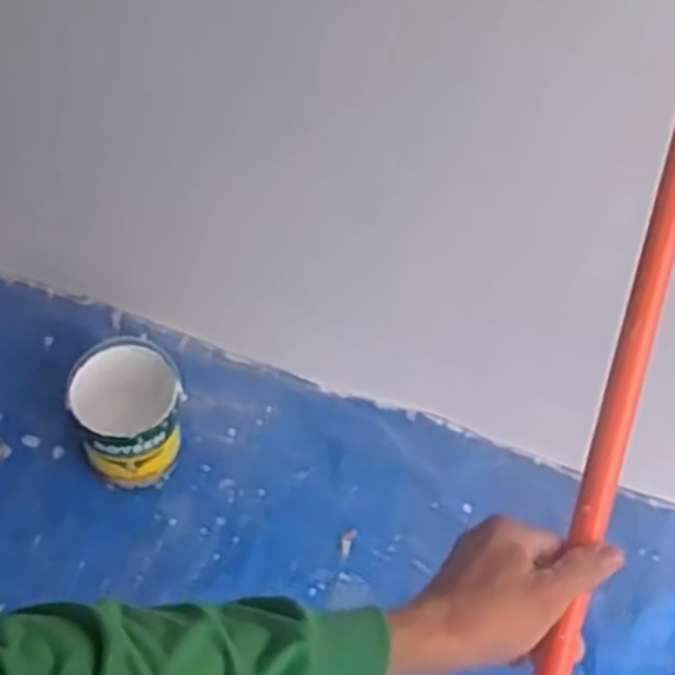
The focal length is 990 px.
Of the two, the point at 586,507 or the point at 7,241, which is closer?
the point at 586,507

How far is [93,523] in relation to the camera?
5.299ft

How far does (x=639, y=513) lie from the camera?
1.615m

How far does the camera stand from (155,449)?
1543 mm

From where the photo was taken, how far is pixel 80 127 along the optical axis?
189.2 cm

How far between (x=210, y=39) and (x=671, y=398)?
103.9cm

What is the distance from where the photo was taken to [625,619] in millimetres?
1542

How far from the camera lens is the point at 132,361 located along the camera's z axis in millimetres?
1521

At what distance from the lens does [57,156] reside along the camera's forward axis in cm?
189.9

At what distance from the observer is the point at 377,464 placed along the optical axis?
5.491 ft

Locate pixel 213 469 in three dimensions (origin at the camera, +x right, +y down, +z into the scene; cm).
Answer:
(-21.3, 22.6, 166.5)

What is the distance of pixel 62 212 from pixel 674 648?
1347 millimetres

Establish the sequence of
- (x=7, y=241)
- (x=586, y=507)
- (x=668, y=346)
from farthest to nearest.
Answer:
(x=7, y=241)
(x=668, y=346)
(x=586, y=507)

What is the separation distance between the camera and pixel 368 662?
0.497m

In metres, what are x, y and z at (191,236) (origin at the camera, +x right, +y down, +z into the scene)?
(-0.291, -0.200, 1.960)

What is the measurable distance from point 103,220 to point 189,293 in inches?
8.77

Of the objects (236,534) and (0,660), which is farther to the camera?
(236,534)

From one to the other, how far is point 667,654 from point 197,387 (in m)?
0.878

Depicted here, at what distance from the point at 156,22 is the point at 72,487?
86.5cm

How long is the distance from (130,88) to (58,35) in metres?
0.157

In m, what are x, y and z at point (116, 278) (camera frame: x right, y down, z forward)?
(-0.450, -0.120, 1.990)

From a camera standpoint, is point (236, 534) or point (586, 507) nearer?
point (586, 507)

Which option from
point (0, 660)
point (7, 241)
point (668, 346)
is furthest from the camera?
point (7, 241)
